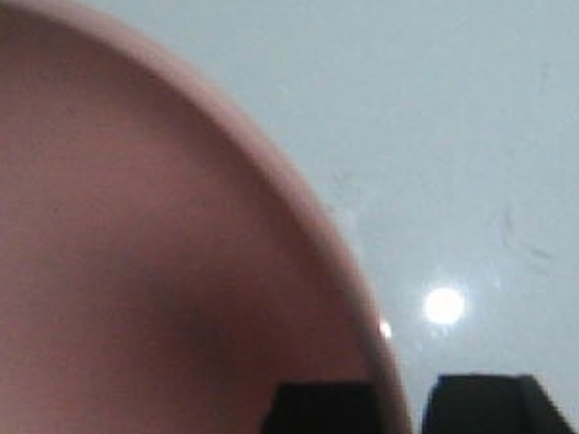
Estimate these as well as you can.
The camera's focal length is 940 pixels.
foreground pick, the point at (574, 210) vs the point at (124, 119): The point at (124, 119).
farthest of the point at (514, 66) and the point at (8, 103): The point at (514, 66).
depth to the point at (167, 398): 188 mm.
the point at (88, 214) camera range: 180 mm.
